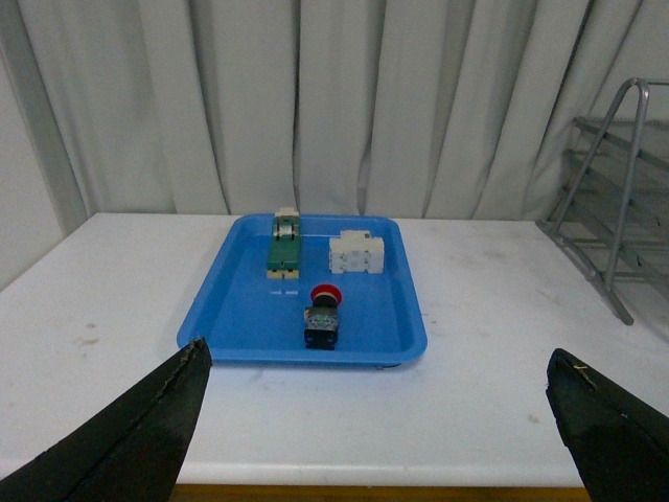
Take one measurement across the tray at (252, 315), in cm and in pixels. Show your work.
True span ≈ 26.5 cm
Edge pixels: (202, 285), (415, 291)
Span in the image = √((415 - 202)² + (291 - 285)²) = 213 px
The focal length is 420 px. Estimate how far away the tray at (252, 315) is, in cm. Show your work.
Distance from the camera = focal length · true span / span in the image = 420 · 26.5 / 213 = 52.3 cm
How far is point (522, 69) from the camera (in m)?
0.592
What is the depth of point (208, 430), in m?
0.375
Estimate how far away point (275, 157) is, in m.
0.675
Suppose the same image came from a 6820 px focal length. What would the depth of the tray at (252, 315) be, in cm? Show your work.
Distance from the camera = focal length · true span / span in the image = 6820 · 26.5 / 213 = 848.5 cm
